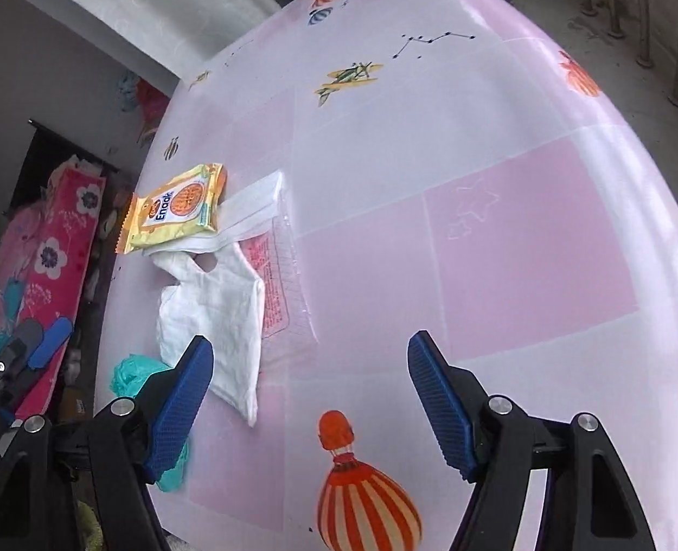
### The point at 154,399 — depth?
The camera is 7.6 centimetres from the point at 154,399.

### Need depth of the point at 50,199 from the camera.
The depth is 162.3 centimetres.

### Estimate the distance between the camera and the point at 506,418.
Its depth is about 7.0 centimetres.

